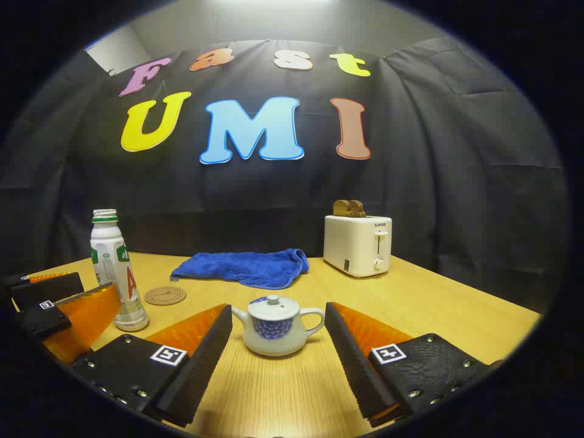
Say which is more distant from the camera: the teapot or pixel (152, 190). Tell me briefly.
Pixel (152, 190) is further.

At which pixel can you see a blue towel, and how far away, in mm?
(248, 266), 471 mm

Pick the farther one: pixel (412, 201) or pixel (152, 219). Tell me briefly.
It would be pixel (412, 201).

